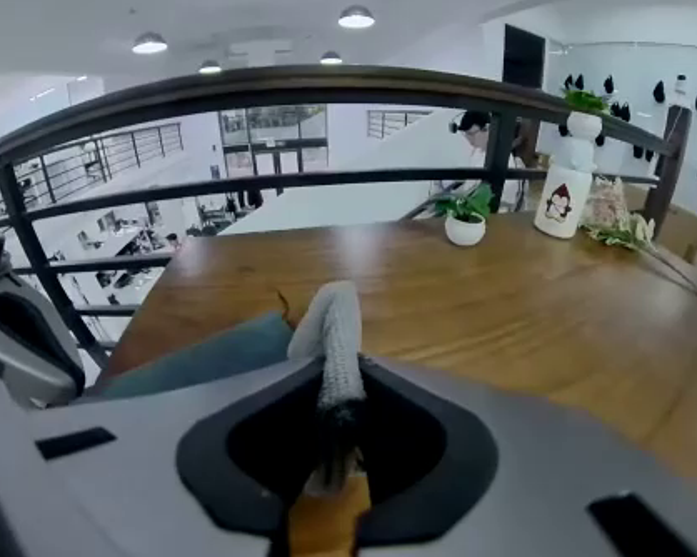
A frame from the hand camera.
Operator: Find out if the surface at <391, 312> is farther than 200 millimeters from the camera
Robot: yes
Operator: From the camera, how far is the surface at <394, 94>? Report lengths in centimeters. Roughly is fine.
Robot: Its depth is about 42 centimeters.
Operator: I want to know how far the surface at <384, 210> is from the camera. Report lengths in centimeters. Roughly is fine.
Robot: Maybe 226 centimeters.
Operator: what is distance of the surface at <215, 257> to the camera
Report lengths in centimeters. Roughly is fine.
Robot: Maybe 35 centimeters.
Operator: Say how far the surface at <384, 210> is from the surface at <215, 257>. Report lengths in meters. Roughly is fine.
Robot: Looks like 2.07 meters.
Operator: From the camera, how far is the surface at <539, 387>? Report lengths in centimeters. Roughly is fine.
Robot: Its depth is about 18 centimeters.
